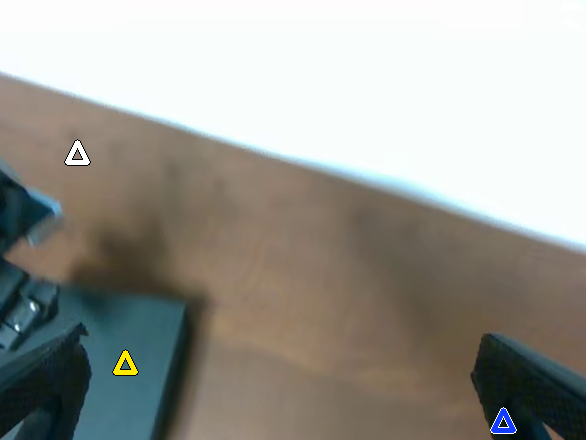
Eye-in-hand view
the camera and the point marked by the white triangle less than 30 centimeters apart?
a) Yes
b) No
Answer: b
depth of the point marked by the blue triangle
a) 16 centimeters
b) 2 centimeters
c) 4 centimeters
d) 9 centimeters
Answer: d
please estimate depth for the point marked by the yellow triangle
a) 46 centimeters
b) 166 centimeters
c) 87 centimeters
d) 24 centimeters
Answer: a
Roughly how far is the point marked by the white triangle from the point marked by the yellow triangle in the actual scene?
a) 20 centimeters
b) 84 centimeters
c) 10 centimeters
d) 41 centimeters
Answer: d
